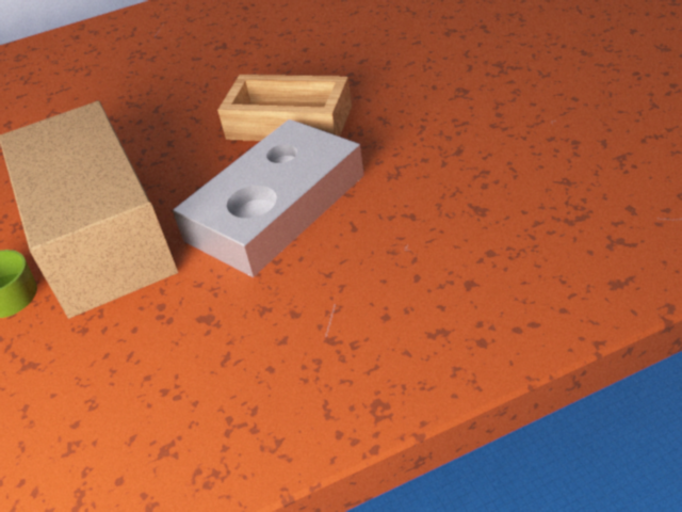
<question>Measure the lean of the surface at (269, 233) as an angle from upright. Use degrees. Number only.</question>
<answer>1</answer>
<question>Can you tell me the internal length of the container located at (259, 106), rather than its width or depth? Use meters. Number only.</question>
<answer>0.062</answer>
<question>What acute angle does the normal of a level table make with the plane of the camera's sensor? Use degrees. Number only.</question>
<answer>44</answer>
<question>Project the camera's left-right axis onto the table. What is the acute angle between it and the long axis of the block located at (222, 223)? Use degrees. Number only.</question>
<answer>52</answer>
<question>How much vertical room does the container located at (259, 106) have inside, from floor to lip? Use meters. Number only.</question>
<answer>0.016</answer>
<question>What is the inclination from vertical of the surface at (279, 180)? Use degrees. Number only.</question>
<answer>90</answer>
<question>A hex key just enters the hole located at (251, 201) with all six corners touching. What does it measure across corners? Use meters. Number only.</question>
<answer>0.027</answer>
